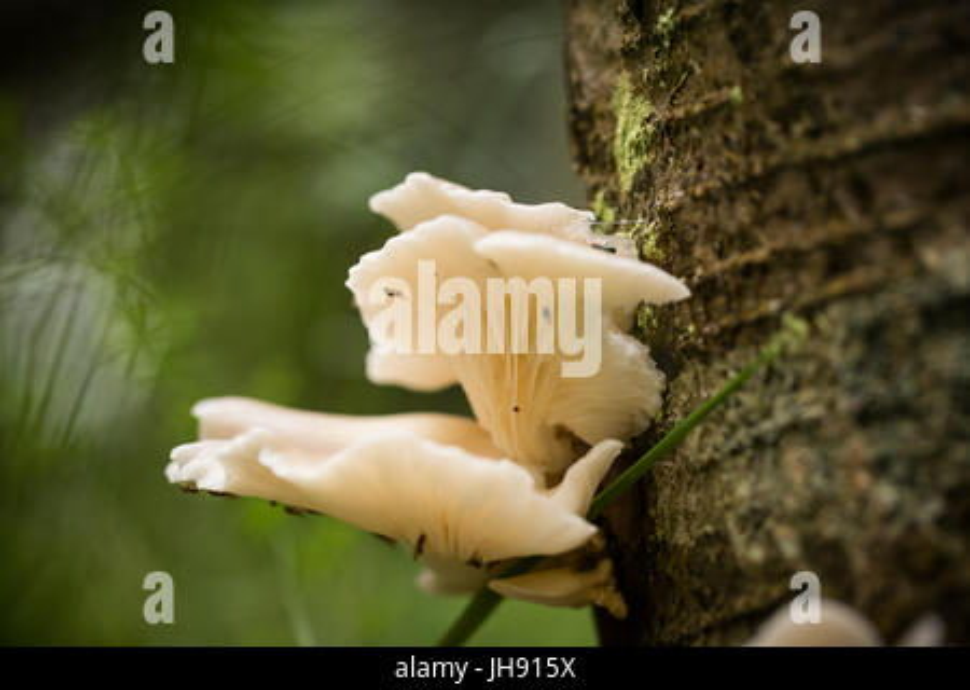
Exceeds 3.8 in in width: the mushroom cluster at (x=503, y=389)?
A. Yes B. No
B.
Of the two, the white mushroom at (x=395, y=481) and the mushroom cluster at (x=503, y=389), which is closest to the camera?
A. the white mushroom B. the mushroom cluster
A.
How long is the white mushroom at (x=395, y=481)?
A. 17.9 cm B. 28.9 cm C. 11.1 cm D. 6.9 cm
D.
